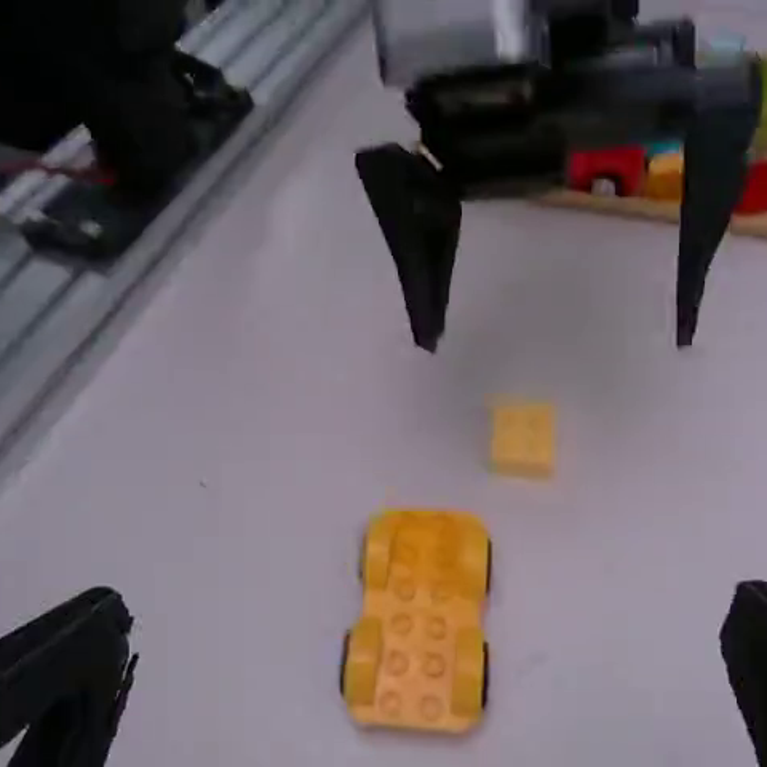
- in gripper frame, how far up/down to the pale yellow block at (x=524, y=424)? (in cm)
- down: 8.9 centimeters
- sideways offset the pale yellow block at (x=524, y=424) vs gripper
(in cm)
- right: 5.1 centimeters
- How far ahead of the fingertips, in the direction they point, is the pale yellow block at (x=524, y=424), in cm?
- 22.4 centimeters
